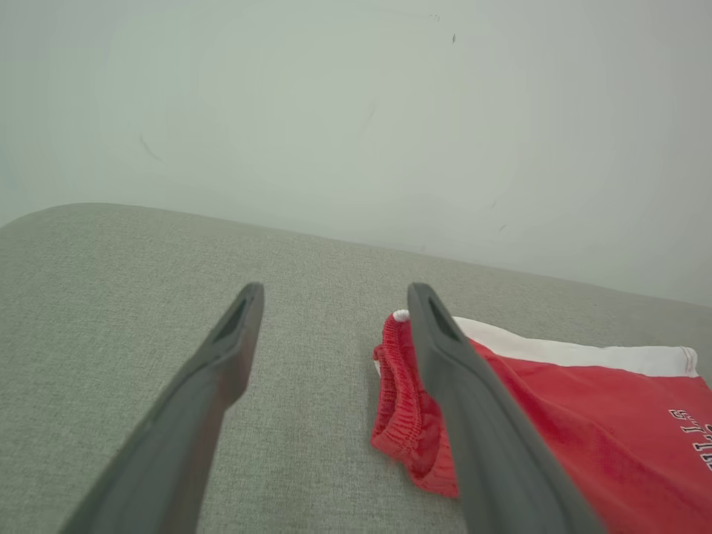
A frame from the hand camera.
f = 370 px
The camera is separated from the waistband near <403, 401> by 20.0 cm.
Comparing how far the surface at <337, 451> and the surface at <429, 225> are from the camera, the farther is the surface at <429, 225>.
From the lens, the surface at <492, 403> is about 6.7 cm away.
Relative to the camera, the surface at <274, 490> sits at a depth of 18.2 cm.
